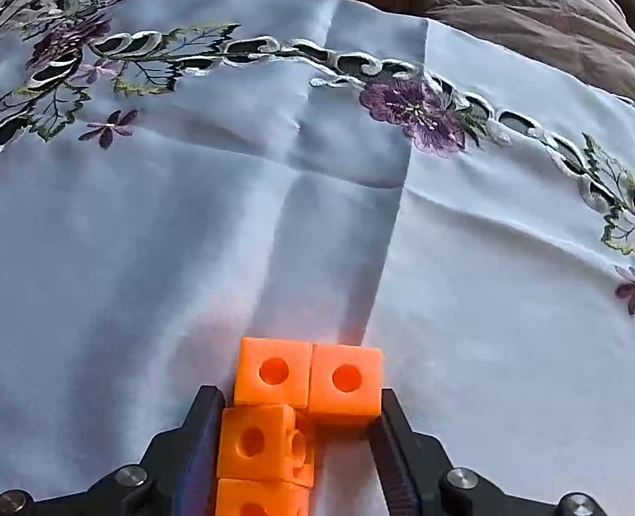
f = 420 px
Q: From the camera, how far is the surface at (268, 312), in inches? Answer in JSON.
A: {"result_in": 5.3}
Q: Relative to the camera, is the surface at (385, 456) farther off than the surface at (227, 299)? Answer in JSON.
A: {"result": false}
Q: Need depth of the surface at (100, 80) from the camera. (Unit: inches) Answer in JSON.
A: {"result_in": 7.6}
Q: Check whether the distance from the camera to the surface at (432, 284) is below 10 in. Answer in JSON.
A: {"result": true}
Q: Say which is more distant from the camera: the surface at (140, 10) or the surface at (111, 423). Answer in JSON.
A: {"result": "surface at (140, 10)"}
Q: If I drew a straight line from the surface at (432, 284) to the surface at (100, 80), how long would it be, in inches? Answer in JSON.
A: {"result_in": 7.9}
